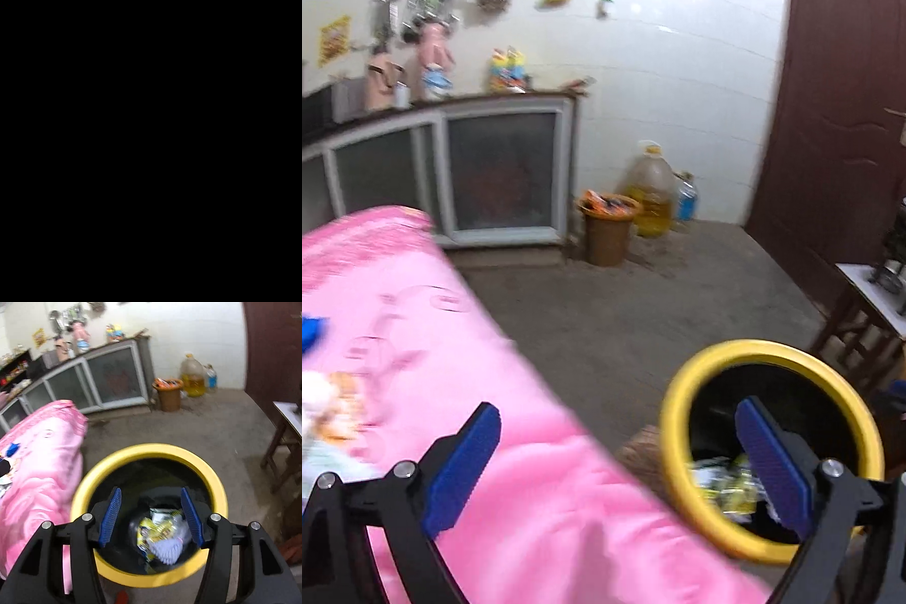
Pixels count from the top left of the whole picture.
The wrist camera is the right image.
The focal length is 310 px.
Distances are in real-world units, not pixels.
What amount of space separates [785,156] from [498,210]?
1540mm

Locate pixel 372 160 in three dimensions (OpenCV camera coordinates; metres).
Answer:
(-0.939, -0.580, 0.916)

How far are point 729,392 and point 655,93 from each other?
5.338 ft

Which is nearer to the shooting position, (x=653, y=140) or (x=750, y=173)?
(x=653, y=140)

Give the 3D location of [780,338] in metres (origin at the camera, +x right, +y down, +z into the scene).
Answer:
(0.704, 0.139, 1.105)

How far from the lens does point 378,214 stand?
48.5 cm

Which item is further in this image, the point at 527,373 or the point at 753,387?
the point at 753,387

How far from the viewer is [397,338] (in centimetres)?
25.5

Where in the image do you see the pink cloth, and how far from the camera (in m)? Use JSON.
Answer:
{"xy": [515, 505], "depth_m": 0.155}

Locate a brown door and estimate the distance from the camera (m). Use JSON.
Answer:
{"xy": [847, 124], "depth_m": 0.925}

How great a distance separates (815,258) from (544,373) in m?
1.374

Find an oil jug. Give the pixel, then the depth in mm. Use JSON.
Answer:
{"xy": [651, 189], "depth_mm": 1551}

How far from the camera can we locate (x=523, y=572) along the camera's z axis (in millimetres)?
119

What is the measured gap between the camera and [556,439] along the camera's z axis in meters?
0.206

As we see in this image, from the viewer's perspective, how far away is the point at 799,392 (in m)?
0.350

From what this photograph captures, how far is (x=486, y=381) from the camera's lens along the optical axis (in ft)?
0.781

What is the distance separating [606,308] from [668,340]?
0.261 metres

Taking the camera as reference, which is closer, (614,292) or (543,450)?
(543,450)

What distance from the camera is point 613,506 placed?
164 millimetres

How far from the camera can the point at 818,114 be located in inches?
42.84

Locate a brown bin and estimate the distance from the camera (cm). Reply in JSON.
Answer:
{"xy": [608, 225], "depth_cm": 127.2}
